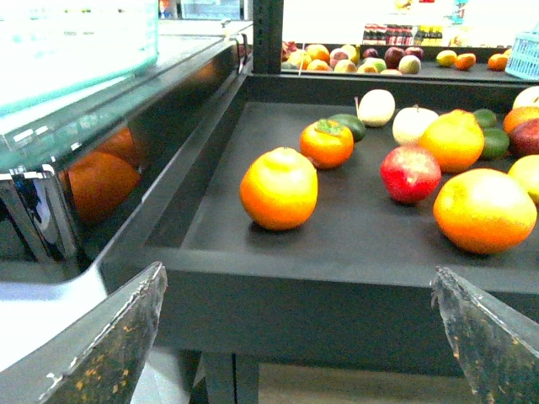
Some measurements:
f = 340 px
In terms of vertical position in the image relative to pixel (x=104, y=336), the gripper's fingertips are further up.
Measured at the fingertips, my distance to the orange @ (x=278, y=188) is 25 centimetres.
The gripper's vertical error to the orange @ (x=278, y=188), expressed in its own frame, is 9 centimetres down.
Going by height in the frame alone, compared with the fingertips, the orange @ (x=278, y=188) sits higher.
